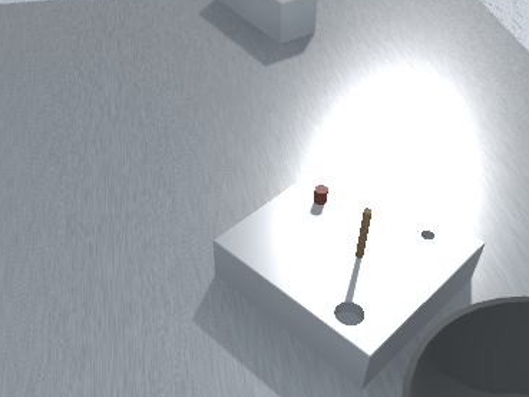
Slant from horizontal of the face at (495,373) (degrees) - 30 degrees
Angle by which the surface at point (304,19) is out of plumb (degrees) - 0 degrees
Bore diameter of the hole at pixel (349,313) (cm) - 1.4 cm
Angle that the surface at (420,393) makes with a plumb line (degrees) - 35 degrees
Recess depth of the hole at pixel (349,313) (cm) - 0.8 cm
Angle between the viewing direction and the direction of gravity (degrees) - 48 degrees
